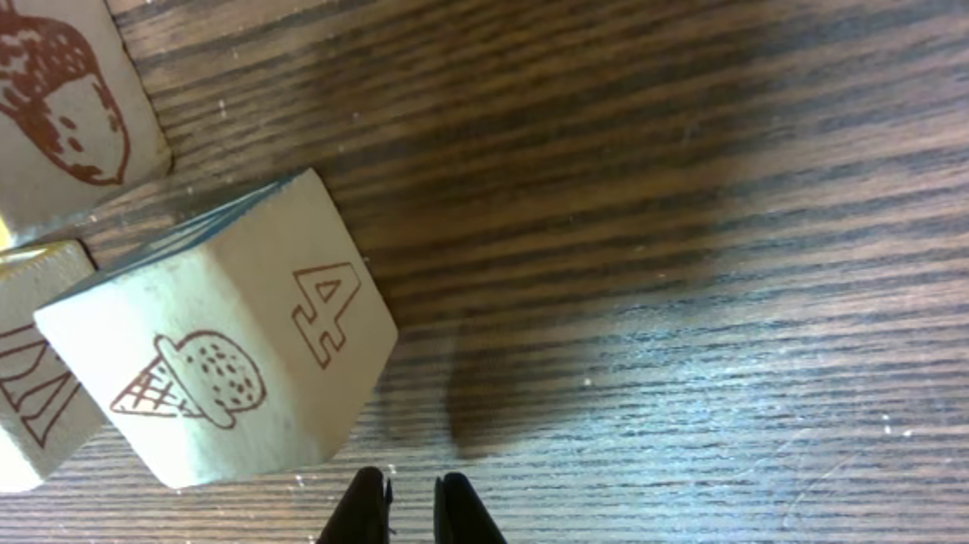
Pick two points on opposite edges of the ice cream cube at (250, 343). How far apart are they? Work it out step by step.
Actual size ≈ 3.9 cm
Edge pixels: (113, 421), (370, 277)
Apparent size = sqrt((370 - 113)^2 + (421 - 277)^2) = 295 px
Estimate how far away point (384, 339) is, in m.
0.087
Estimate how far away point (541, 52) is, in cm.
6.8
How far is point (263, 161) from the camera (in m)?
0.084
